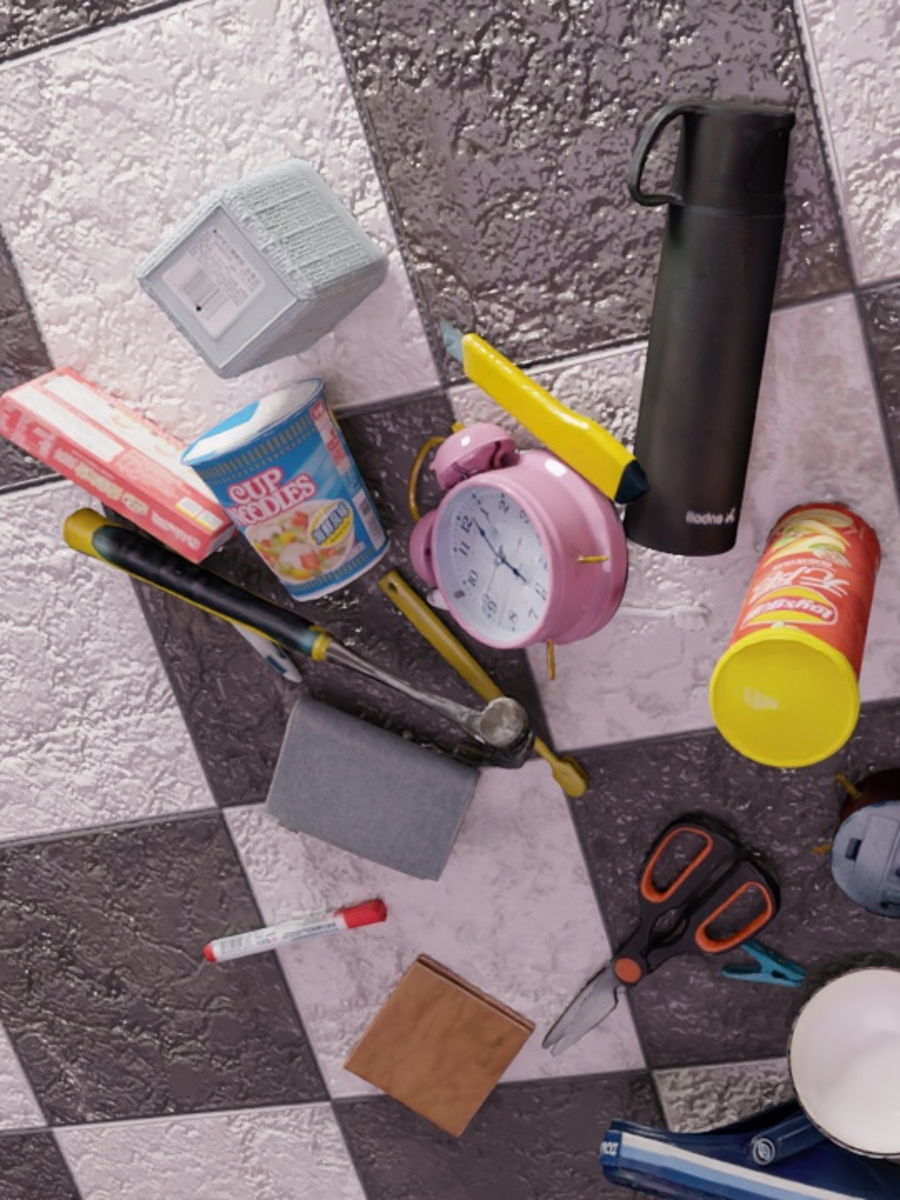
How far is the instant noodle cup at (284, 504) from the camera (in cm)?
92.6
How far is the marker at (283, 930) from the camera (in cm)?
108.8
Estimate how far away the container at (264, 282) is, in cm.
86.5
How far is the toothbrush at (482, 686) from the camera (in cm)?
98.5
